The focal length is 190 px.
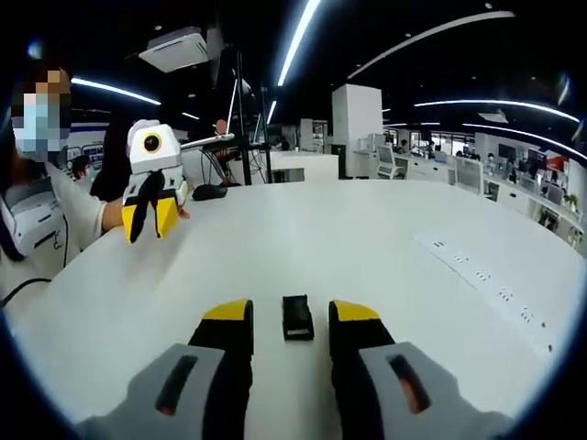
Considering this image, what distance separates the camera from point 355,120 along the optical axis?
160.43 inches

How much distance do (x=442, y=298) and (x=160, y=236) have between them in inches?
10.50

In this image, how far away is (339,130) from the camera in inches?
174.43

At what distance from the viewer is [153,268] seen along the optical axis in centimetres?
18.7

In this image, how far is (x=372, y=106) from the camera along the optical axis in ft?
12.987

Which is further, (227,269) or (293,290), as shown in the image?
(227,269)

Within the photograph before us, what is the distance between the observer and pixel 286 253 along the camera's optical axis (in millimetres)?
221

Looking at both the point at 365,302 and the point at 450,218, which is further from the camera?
the point at 450,218

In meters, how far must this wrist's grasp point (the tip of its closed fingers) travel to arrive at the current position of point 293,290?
0.036

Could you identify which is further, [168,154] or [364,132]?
[364,132]

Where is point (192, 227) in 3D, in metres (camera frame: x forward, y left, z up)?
(0.302, 0.174, -0.013)

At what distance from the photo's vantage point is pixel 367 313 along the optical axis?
0.288 ft

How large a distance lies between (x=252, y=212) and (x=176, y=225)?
15.0cm

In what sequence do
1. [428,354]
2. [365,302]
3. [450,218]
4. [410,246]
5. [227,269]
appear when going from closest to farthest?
[428,354], [365,302], [227,269], [410,246], [450,218]

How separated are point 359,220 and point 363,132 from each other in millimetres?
4682

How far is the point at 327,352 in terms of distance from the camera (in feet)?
0.333

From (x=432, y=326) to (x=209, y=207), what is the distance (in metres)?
0.441

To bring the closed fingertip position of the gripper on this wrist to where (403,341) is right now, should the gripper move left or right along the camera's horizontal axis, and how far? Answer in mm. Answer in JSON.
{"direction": "right", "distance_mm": 65}

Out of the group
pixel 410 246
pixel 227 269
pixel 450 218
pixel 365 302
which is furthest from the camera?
pixel 450 218

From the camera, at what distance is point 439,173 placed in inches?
71.97

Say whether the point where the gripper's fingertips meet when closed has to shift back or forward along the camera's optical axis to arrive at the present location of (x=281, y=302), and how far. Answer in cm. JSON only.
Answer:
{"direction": "forward", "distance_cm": 2.1}

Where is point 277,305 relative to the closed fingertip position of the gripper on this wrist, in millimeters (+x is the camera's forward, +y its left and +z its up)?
(17, 24, -14)

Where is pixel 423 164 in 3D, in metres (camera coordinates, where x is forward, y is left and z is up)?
(2.119, -1.776, 0.759)

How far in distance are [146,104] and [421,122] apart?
7651mm

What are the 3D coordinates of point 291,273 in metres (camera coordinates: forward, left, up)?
(0.185, 0.002, -0.053)

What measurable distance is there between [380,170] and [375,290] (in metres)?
3.483

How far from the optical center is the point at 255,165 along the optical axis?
194.1 centimetres
